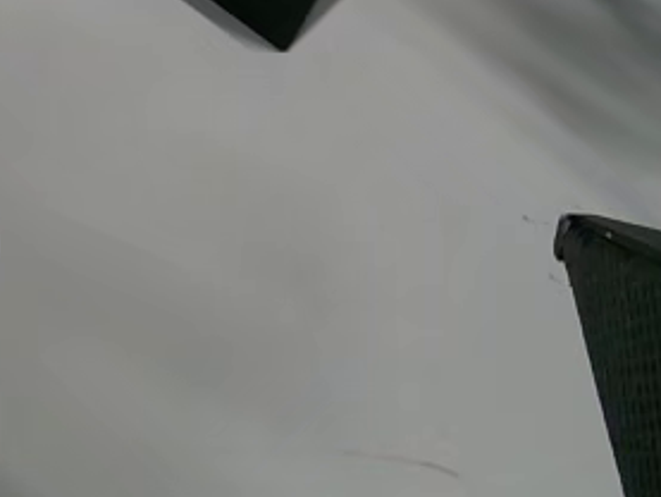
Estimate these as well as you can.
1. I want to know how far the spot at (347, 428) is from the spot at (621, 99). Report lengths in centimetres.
17.3 cm
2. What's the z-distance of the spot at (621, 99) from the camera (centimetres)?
29.3 cm
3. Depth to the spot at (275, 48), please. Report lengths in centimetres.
22.9 cm
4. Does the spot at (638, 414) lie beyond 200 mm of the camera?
no
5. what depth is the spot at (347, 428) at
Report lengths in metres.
0.162 m
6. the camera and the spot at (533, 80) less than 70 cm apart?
yes
